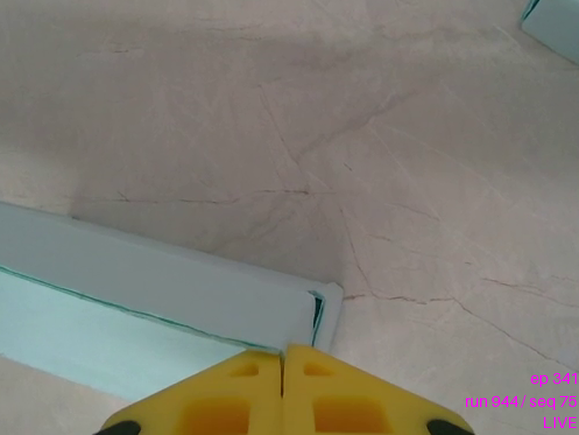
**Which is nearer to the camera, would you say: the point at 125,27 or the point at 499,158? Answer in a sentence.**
Of the point at 125,27 and the point at 499,158, the shallower in depth is the point at 499,158.

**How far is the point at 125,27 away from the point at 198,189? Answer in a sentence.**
The distance from the point at 125,27 to the point at 198,189 is 9.8 centimeters.

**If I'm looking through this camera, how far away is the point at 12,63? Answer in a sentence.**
The distance from the camera to the point at 12,63 comes out to 25.3 centimeters.

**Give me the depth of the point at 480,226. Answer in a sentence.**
Seen from the camera, the point at 480,226 lies at a depth of 20.7 centimeters.

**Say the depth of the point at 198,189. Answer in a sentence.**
In camera coordinates, the point at 198,189 has a depth of 23.2 centimeters.

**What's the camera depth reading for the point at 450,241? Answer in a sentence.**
Relative to the camera, the point at 450,241 sits at a depth of 21.0 centimeters.

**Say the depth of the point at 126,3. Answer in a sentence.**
From where the picture was taken, the point at 126,3 is about 23.8 centimeters away.

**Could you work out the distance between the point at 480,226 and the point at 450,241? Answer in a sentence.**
The segment joining the point at 480,226 and the point at 450,241 has a length of 1.5 centimeters.

